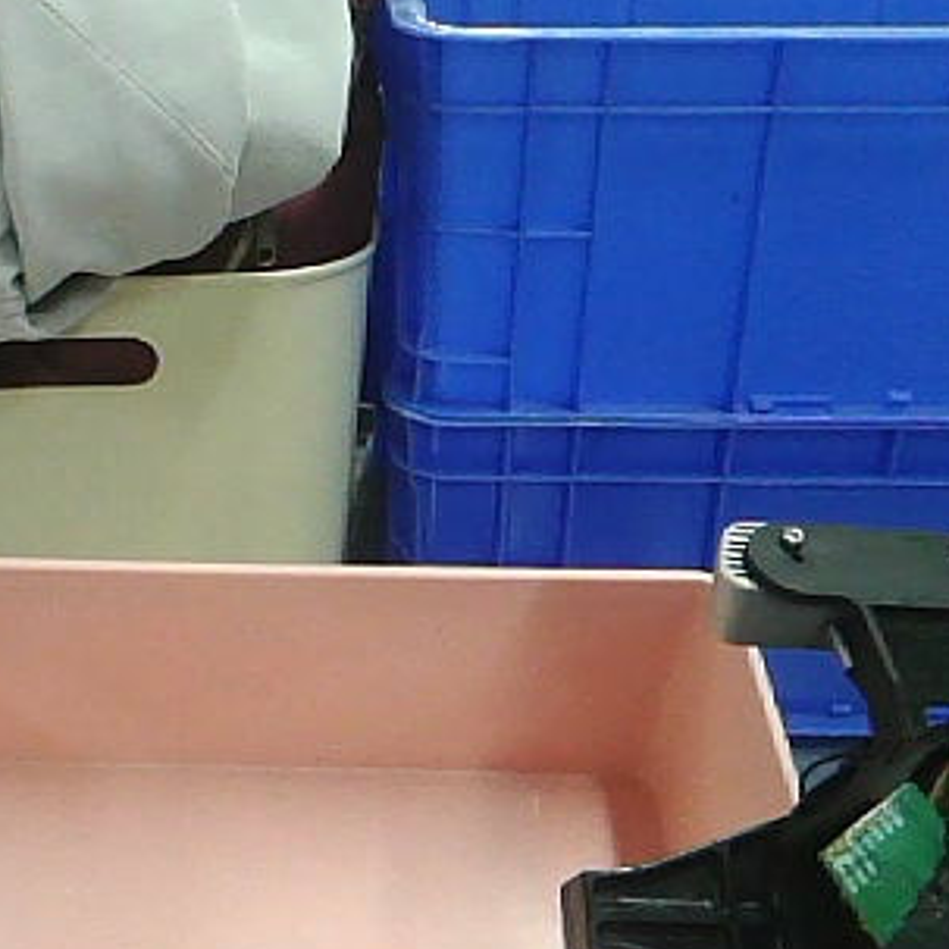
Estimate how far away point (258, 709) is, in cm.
54.1
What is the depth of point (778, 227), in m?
0.613
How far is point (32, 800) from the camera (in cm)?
54.8
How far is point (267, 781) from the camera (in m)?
0.557
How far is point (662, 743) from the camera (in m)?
0.546
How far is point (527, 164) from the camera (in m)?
0.603
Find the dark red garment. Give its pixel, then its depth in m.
(336, 223), 0.638 m
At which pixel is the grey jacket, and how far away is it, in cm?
(26, 26), 48.2 cm
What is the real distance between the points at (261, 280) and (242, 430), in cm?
6.5
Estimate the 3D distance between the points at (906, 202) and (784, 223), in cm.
4.9
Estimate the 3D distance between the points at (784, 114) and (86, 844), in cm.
37.8
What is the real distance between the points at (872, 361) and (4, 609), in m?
0.371
